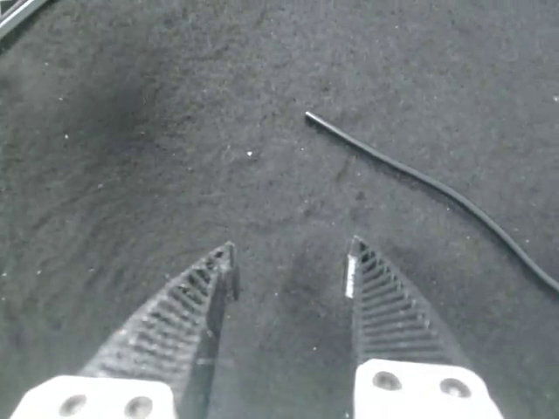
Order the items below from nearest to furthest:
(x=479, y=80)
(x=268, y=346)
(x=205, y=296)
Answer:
1. (x=205, y=296)
2. (x=268, y=346)
3. (x=479, y=80)

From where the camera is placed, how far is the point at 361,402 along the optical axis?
0.238ft

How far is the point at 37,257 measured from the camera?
0.513 ft

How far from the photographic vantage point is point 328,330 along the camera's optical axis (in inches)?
5.83

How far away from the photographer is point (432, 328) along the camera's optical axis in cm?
9.2

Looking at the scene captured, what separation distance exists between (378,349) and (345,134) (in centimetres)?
9.5

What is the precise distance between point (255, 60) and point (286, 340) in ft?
0.381

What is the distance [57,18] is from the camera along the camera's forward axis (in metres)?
0.179

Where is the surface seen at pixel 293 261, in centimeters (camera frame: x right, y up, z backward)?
(0.7, -2.2, -15.4)

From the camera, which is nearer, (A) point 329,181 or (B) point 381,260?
(B) point 381,260

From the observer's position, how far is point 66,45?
17.6cm

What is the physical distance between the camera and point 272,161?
0.162m

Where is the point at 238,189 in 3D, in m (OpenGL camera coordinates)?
(-0.015, 0.006, -0.160)

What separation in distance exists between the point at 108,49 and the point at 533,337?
207 millimetres

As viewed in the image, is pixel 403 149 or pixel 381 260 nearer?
pixel 381 260

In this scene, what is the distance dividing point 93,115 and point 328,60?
0.338 feet

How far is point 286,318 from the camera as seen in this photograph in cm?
14.9

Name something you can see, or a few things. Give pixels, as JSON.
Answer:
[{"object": "thin black cord", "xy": [437, 187]}]
